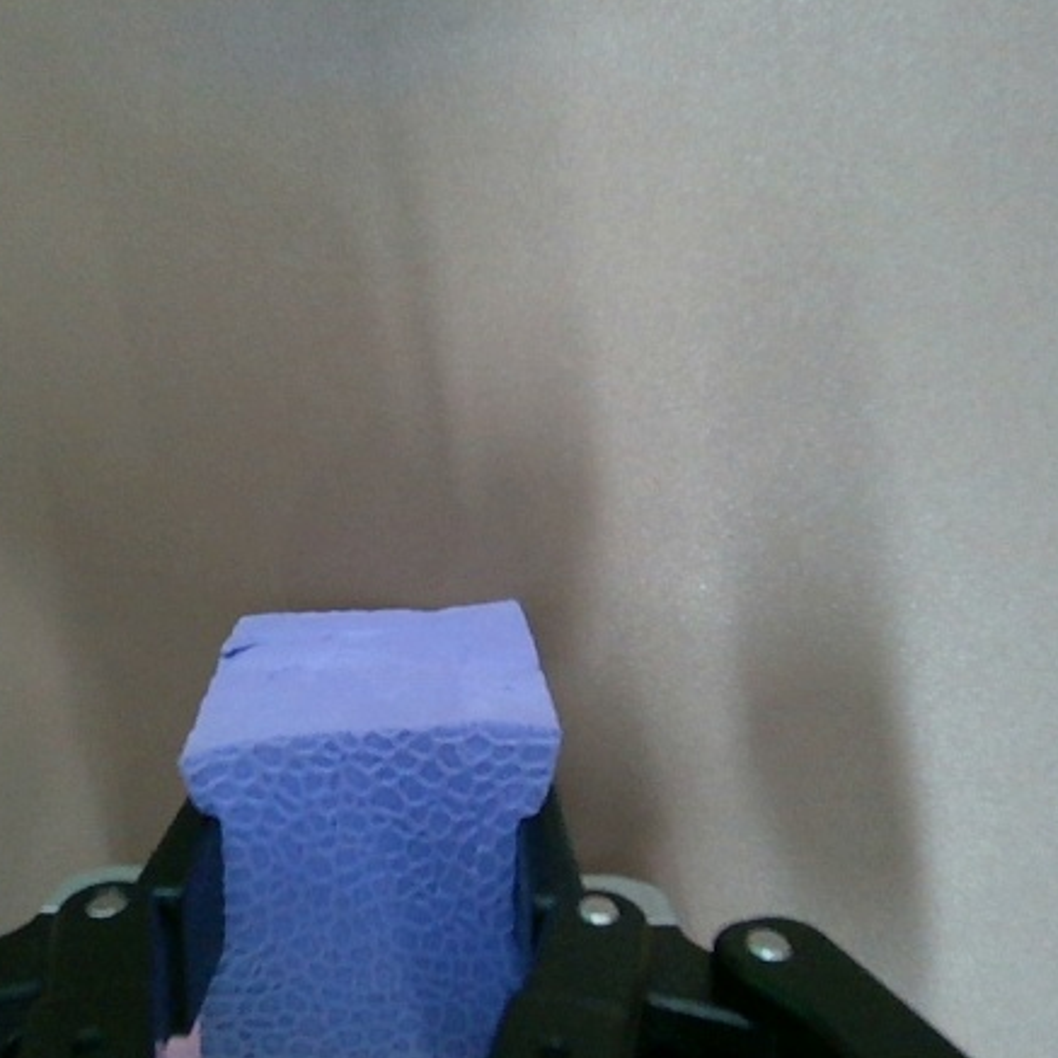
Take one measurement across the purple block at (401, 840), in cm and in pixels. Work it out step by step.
Actual size: about 4.4 cm
Endpoints: (221, 840), (521, 840)
Apparent size = 521 - 221 = 300 px
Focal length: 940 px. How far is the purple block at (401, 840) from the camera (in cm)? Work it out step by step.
Distance from the camera = focal length * actual size / apparent size = 940 * 4.4 / 300 = 13.8 cm
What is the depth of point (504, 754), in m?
0.134
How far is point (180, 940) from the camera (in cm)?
12.3
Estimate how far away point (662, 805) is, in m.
0.199
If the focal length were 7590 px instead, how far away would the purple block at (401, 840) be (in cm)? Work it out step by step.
Distance from the camera = focal length * actual size / apparent size = 7590 * 4.4 / 300 = 111.3 cm
